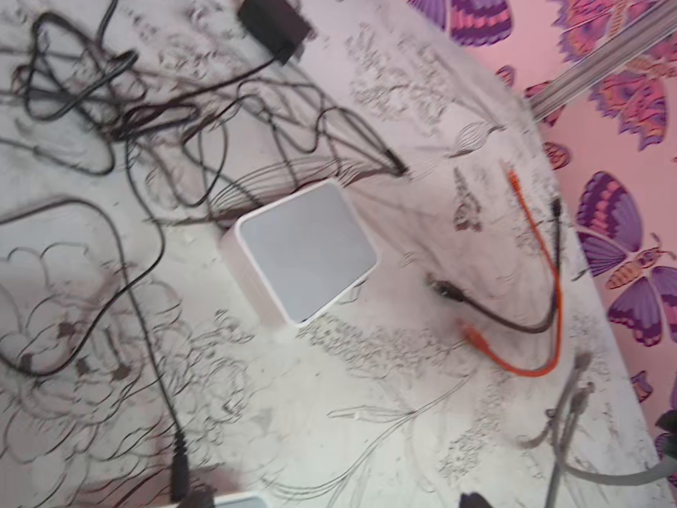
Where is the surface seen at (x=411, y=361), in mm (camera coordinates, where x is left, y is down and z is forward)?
(-57, 80, 312)

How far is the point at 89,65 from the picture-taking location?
23.1 centimetres

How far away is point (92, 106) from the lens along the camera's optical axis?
223 mm

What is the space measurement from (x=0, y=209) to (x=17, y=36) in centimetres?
9.4

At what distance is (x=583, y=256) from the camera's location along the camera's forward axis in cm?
74.8

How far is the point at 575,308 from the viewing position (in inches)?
23.00

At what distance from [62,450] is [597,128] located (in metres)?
0.892

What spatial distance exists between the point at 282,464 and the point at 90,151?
0.185 meters

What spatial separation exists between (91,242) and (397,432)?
0.217 meters

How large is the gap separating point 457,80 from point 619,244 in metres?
0.400

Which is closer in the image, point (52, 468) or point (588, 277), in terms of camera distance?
point (52, 468)

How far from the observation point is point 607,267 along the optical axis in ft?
2.358

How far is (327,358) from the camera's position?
10.25 inches

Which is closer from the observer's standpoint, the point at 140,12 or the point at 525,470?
the point at 140,12

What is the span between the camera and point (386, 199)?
37.4 cm

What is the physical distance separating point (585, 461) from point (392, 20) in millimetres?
539

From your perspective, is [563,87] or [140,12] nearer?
[140,12]

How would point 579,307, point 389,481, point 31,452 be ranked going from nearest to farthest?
point 31,452 → point 389,481 → point 579,307

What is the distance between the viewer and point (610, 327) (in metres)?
0.702

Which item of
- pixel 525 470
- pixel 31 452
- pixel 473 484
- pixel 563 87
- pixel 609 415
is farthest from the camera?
pixel 563 87

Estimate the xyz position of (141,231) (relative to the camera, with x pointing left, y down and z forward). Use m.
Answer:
(0.104, -0.010, 0.213)

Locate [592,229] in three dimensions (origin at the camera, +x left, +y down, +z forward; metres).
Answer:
(-0.463, -0.039, 0.746)

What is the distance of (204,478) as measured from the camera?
186mm
